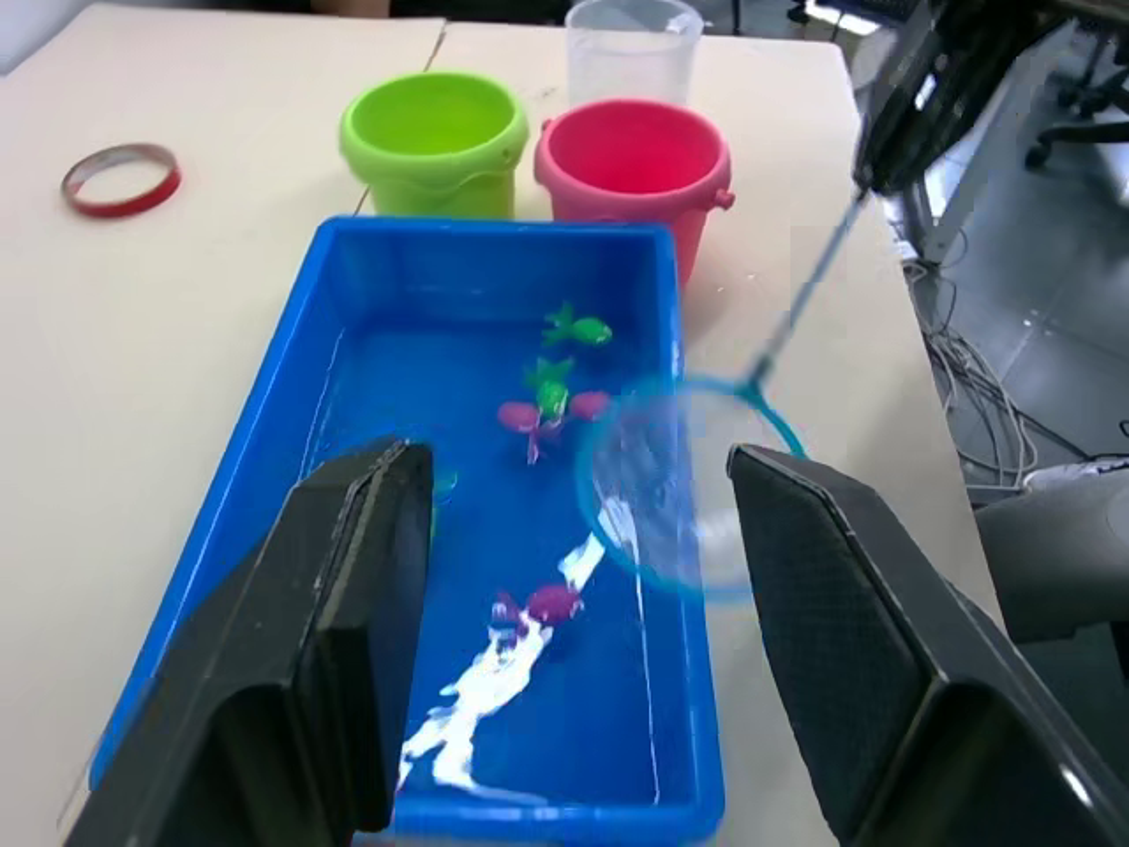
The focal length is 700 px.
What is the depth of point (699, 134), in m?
0.439
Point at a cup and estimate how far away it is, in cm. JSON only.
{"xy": [628, 48], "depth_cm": 50.8}
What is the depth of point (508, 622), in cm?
29.5
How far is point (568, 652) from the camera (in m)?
0.287
